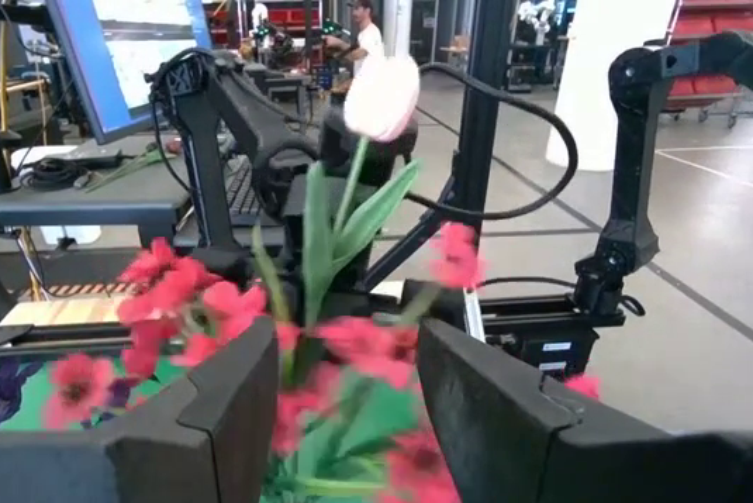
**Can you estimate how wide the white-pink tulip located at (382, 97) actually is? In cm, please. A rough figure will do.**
Close to 4 cm.

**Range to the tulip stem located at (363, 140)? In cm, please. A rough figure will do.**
About 30 cm.

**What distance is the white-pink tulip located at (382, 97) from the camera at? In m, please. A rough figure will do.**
Its depth is about 0.29 m.

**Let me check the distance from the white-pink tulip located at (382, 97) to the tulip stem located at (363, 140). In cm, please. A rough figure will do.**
Estimated: 3 cm.

